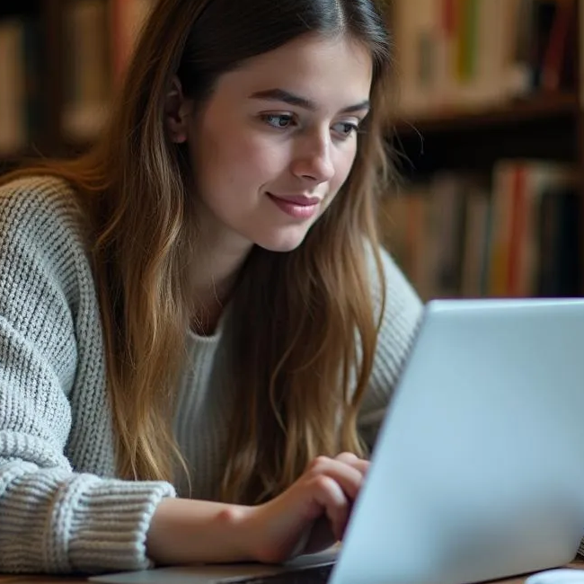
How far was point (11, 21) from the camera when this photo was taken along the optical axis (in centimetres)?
326

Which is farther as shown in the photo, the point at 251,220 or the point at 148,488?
the point at 251,220

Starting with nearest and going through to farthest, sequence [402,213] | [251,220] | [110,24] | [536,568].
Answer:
[536,568]
[251,220]
[402,213]
[110,24]

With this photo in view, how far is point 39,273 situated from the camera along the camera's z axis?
50.6 inches

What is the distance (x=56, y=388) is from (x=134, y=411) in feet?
0.44

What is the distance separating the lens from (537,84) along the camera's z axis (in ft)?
7.37

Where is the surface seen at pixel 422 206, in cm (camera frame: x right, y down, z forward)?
(25, -16, 245)

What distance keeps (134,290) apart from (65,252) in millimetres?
83

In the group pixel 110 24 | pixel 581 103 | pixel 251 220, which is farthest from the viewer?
pixel 110 24

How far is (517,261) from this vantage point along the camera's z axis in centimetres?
227

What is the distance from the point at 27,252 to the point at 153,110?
219mm

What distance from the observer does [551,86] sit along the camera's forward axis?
223 centimetres

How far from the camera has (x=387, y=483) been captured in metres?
0.85

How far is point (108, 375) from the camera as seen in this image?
1.35 metres

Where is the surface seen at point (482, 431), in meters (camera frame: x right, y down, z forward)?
(0.13, 0.10, 0.89)

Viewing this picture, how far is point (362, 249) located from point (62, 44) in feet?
5.57

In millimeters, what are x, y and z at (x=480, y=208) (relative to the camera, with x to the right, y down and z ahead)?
(345, -152, 2354)

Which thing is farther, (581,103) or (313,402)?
(581,103)

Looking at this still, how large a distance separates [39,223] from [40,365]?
0.57ft

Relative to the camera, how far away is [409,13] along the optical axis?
95.3 inches

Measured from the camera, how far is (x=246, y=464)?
58.5 inches

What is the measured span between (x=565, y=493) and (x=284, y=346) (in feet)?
1.96

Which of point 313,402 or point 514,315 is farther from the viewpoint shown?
point 313,402
